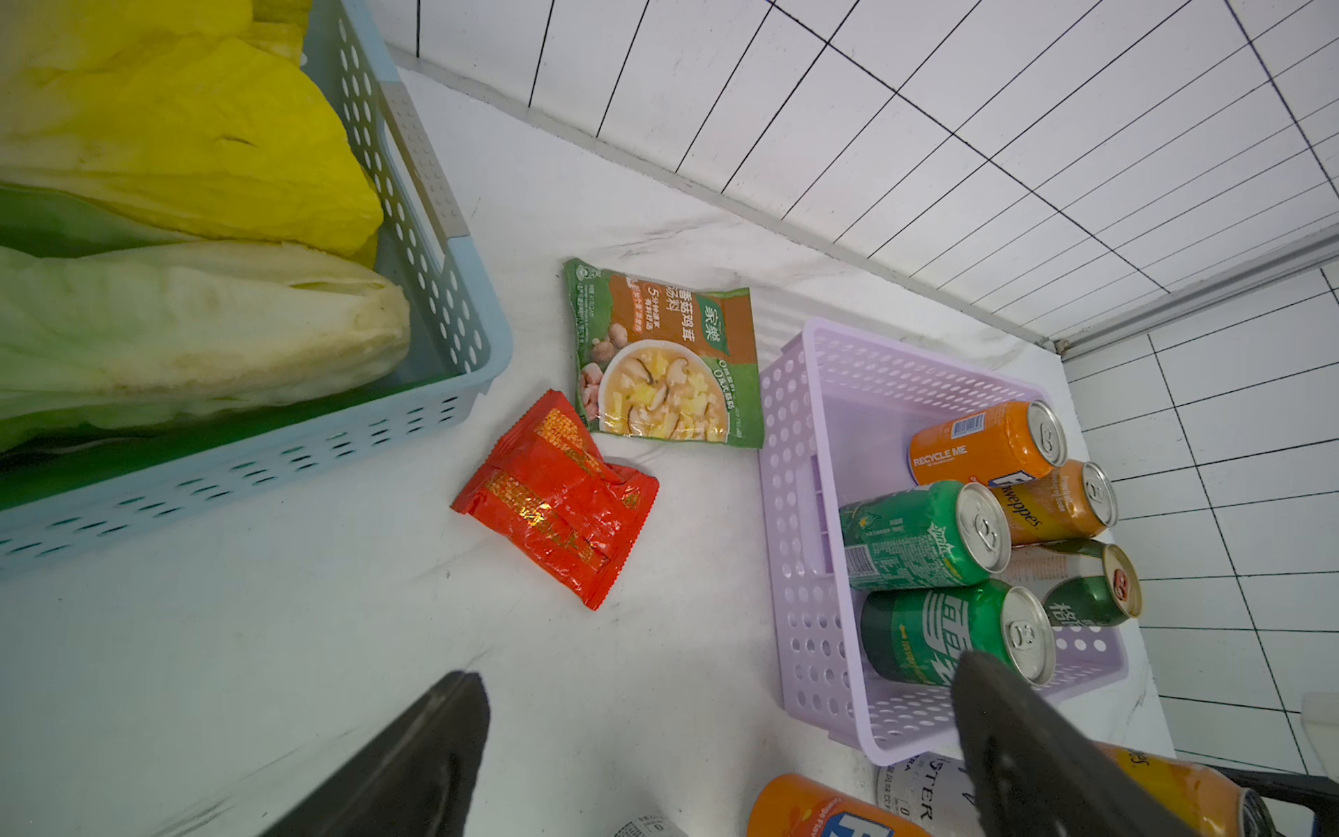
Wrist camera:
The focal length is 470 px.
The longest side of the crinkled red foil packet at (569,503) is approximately 10 centimeters.
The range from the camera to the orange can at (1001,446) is 38 centimeters.
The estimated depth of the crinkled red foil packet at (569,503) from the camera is 27 centimeters.
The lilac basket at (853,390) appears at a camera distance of 43 centimeters.
